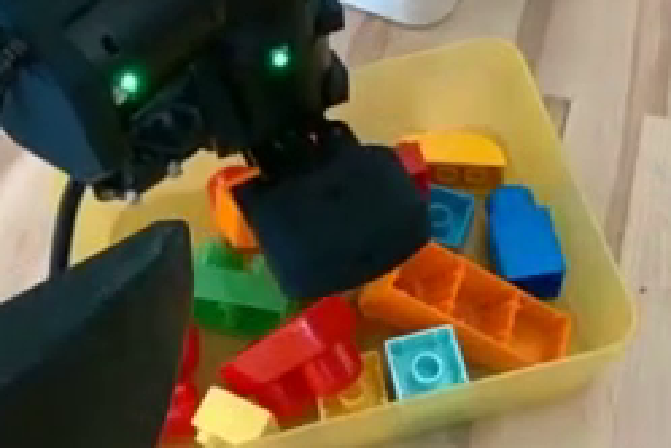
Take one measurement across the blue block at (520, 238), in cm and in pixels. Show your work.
Actual size ≈ 6.1 cm
Edge pixels: (503, 186), (540, 296)
Size in pixels = √((540 − 503)² + (296 − 186)²) = 116 px
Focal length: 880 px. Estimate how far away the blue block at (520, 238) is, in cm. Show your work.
Depth = focal length × actual size / size in pixels = 880 × 6.1 / 116 = 46.3 cm
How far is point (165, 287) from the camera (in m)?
0.096
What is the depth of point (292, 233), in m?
0.325
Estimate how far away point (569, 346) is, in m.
0.435
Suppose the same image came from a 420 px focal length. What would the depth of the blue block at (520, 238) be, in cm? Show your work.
Depth = focal length × actual size / size in pixels = 420 × 6.1 / 116 = 22.1 cm
